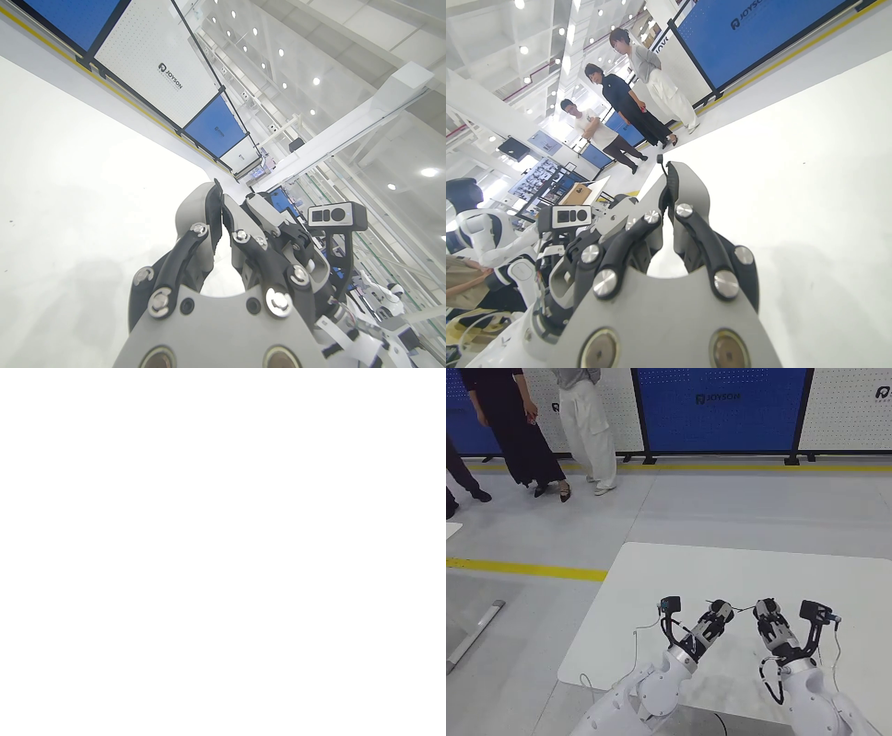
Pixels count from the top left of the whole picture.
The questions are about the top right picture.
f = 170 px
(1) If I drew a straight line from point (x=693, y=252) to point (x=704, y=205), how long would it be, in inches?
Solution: 1.1 inches
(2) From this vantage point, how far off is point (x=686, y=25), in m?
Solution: 1.865 metres
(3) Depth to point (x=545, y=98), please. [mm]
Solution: 4358 millimetres
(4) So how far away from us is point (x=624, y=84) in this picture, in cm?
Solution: 213.1 centimetres
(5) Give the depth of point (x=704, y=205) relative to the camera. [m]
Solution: 0.096 metres
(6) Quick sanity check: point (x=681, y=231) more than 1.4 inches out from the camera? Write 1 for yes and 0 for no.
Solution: 1
